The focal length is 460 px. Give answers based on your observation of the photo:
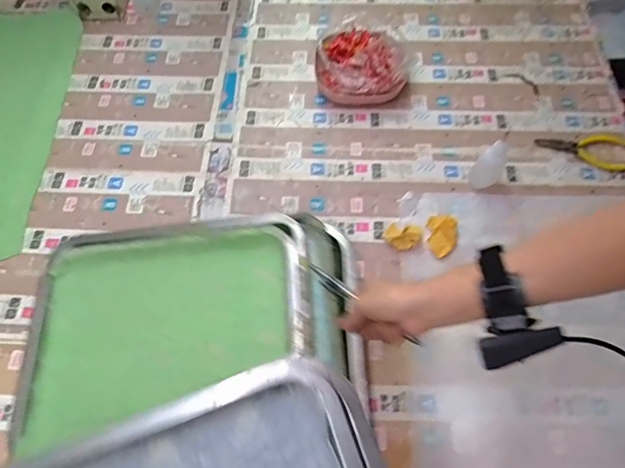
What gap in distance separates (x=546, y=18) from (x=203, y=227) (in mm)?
723

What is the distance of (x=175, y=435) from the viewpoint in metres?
0.312

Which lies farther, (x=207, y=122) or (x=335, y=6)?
(x=335, y=6)

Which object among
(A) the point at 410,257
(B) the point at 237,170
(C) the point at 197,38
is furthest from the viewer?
(C) the point at 197,38

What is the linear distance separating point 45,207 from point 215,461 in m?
0.507

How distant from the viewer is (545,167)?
0.677 meters

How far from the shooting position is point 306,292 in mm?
513

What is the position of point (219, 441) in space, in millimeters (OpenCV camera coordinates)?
(-63, 140, 314)

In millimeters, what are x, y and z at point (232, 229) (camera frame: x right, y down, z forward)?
(-94, -5, 551)

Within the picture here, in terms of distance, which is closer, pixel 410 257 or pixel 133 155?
pixel 410 257

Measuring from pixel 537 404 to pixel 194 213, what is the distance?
1.602 ft

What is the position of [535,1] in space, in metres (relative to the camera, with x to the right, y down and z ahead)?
(0.416, -0.433, 0.865)

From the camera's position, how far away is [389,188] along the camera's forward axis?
0.657m

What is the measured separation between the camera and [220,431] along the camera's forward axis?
31.5 cm

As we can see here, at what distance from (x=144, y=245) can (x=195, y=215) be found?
0.109 m

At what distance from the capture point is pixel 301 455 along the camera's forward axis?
310mm

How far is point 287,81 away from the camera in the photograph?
2.530 ft

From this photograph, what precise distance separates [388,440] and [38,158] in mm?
632

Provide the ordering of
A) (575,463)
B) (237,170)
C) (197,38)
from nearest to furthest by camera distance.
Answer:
(575,463) < (237,170) < (197,38)

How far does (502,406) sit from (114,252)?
0.481 metres

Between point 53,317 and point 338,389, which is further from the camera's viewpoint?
point 53,317

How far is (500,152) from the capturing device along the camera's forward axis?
0.606 metres

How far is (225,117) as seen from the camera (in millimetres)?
732
